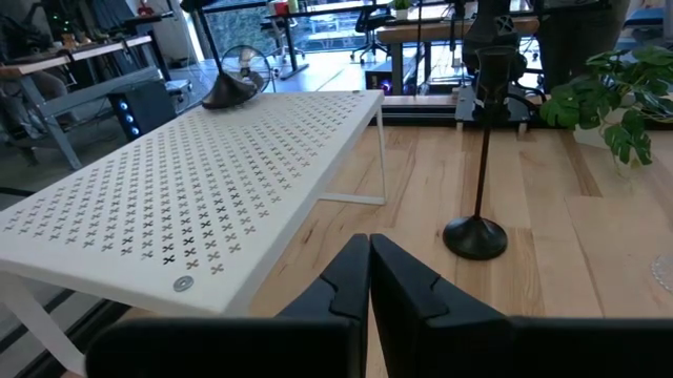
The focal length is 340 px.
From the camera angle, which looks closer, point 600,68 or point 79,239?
point 79,239

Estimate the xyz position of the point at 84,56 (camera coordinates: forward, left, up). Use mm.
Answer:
(3032, 2287, 1227)

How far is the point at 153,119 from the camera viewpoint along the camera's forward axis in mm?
3354

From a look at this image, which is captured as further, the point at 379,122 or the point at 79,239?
the point at 379,122

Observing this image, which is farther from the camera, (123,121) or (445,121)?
(123,121)

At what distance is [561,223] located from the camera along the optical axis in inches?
16.05

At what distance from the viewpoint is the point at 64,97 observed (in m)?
3.002

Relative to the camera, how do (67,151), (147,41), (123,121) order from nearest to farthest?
(67,151)
(123,121)
(147,41)

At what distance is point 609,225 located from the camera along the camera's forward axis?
39.4cm

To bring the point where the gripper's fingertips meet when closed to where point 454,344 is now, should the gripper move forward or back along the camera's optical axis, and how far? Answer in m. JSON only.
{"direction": "back", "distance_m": 0.064}

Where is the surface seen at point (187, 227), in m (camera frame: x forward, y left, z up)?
(0.212, 0.094, -0.022)

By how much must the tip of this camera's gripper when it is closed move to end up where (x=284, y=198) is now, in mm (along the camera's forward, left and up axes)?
(118, 46, 15)

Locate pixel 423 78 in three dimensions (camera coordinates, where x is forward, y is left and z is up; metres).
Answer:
(2.868, -0.714, 0.964)

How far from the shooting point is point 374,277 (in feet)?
0.289

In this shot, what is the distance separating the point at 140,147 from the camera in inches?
13.52

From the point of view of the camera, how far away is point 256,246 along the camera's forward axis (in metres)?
0.188

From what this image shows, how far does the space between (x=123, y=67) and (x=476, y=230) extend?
4.126m

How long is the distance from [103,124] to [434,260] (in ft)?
14.333

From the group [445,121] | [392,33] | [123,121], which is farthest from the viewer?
[123,121]

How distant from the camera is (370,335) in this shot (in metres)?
0.313

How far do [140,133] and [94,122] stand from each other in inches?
27.44

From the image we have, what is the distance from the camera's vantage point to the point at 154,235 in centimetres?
20.9

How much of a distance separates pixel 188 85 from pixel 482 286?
444.8 centimetres

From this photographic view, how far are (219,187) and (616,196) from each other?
0.486 metres

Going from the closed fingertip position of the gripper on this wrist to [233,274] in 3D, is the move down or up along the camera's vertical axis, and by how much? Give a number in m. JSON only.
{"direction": "down", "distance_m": 0.022}

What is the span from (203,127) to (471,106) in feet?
1.771

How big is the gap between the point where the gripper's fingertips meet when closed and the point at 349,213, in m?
0.369
